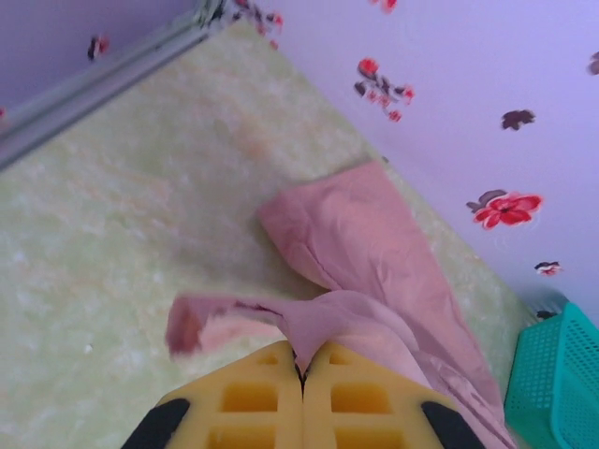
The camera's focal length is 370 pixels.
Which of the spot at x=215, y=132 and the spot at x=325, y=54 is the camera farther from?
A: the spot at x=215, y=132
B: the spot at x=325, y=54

B

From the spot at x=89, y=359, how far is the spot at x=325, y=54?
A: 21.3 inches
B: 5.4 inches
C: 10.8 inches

A

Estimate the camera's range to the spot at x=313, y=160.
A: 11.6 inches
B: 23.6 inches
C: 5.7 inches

B

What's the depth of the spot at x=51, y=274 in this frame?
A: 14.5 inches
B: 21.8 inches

A

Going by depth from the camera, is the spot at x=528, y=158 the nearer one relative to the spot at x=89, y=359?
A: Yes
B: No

B

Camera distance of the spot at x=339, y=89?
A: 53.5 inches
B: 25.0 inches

B

